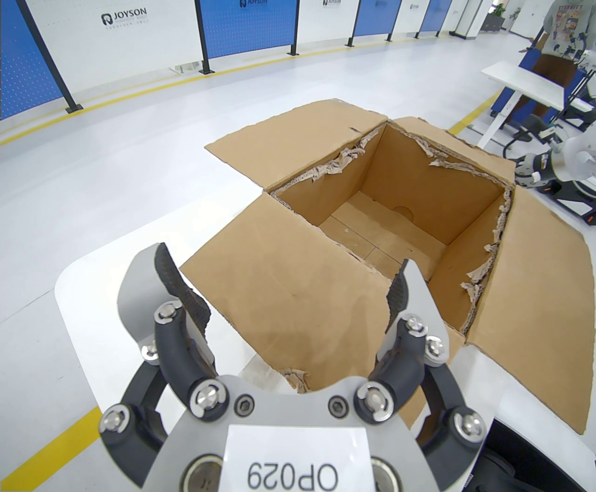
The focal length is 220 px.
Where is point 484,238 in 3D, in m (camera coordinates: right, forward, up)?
(0.258, 0.283, 0.018)

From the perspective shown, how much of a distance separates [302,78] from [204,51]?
3.771 feet

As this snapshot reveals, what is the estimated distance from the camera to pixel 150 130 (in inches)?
69.02

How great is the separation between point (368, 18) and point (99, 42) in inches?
152.46

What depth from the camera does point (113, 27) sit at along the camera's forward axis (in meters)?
1.74

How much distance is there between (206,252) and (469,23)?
763.8 cm

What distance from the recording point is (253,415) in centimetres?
6.4

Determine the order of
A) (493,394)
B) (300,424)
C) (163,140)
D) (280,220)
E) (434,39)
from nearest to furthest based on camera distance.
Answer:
(300,424) < (280,220) < (493,394) < (163,140) < (434,39)

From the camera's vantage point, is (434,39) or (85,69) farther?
(434,39)

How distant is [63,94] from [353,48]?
402.6 cm

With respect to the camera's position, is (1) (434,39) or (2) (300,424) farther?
(1) (434,39)

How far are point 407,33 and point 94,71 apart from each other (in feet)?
18.33

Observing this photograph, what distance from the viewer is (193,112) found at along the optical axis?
1950mm

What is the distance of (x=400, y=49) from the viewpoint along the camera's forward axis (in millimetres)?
3684

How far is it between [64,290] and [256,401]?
41.7cm

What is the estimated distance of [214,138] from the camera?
5.751 feet

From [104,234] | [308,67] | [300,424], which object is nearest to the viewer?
[300,424]

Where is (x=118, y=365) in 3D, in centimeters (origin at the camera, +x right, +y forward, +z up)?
(-21.7, 27.2, -14.5)

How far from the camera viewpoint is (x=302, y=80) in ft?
8.37

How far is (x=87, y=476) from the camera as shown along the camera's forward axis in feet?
2.21

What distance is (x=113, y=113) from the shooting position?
1.87 meters

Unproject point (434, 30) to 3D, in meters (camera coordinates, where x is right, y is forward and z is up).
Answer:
(3.100, 4.301, 4.724)

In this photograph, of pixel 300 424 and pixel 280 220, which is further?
pixel 280 220
